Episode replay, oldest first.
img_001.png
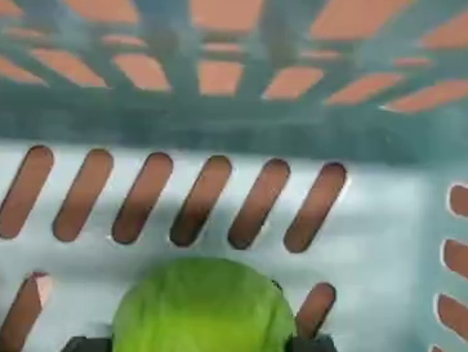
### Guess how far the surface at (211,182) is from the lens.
18.6 cm.

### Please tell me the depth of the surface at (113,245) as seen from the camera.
18.6 cm.

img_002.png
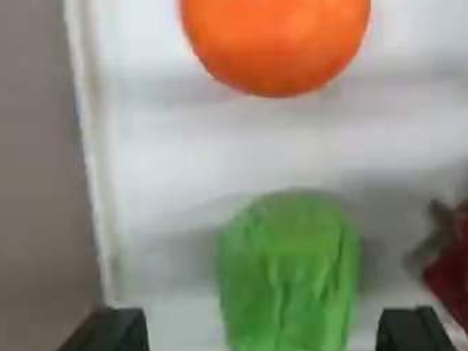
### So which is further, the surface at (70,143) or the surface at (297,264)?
The surface at (70,143).

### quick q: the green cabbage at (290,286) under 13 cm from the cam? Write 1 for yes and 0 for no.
0

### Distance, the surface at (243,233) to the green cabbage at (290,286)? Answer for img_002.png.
3.4 cm.

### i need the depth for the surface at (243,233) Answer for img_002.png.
23.1 cm.

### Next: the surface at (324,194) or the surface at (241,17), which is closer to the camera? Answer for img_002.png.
The surface at (241,17).

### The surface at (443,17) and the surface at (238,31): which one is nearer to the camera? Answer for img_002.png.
The surface at (238,31).

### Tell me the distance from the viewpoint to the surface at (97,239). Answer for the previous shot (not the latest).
18.5 cm.

